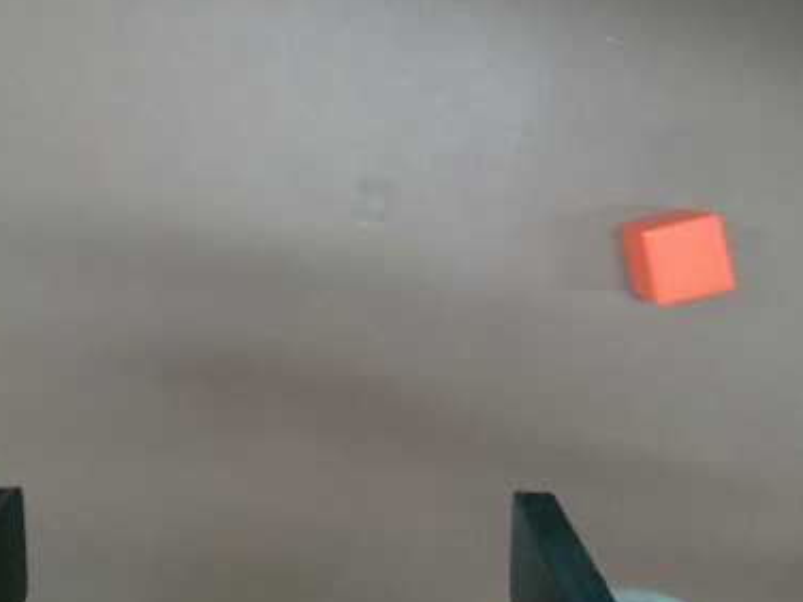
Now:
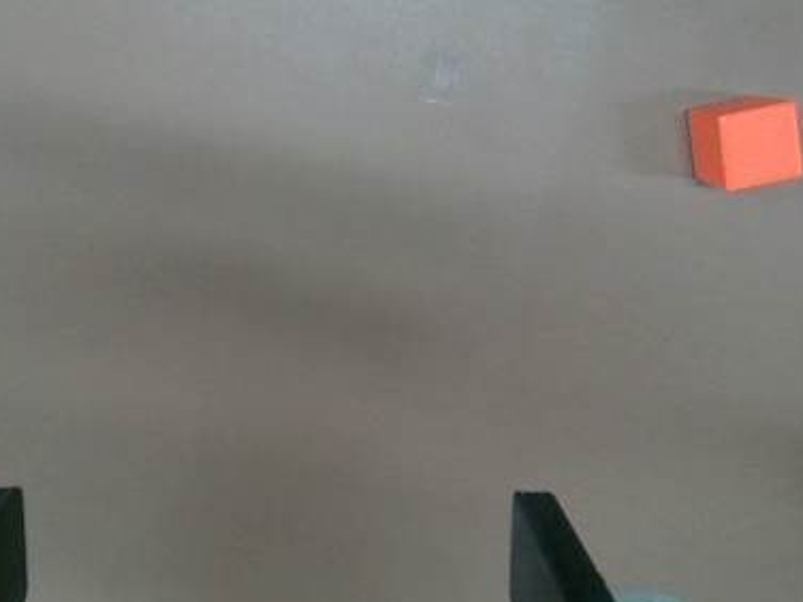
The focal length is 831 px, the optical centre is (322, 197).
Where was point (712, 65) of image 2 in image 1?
[640, 180]
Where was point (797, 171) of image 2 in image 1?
[728, 283]
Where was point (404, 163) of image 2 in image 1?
[344, 284]
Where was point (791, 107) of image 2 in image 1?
[715, 221]
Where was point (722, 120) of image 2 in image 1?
[650, 234]
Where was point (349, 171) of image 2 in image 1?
[290, 293]
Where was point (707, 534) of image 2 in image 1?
out of view
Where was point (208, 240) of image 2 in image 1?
[154, 363]
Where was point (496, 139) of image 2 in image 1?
[433, 258]
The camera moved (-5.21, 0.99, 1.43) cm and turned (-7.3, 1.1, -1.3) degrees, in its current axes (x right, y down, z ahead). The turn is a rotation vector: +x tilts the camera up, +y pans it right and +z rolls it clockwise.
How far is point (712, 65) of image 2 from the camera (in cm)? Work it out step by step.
In image 1: (640, 180)
Lens distortion: small
With the camera's turn undone = (640, 180) rotated by (7.3, -1.1, 1.3) degrees = (626, 81)
Parallax in x = 626 - 712 = -86 px
Pixels from centre = 626 - 322 = 304 px
Depth = (focal length * move right - pixels from centre * move ahead) / parallax = (831 * (-5.21) - 304 * 1.43) / (-86) = (-4329.51 - 434.72) / (-86) = -4764.23 / (-86) = 55.4 cm
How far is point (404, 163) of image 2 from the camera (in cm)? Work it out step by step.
In image 1: (344, 284)
Lens distortion: small
With the camera's turn undone = (344, 284) rotated by (7.3, -1.1, 1.3) degrees = (327, 178)
Parallax in x = 327 - 404 = -77 px
Pixels from centre = 327 - 322 = 5 px
Depth = (focal length * move right - pixels from centre * move ahead) / parallax = (831 * (-5.21) - 5 * 1.43) / (-77) = (-4329.51 - 7.15) / (-77) = -4336.66 / (-77) = 56.3 cm
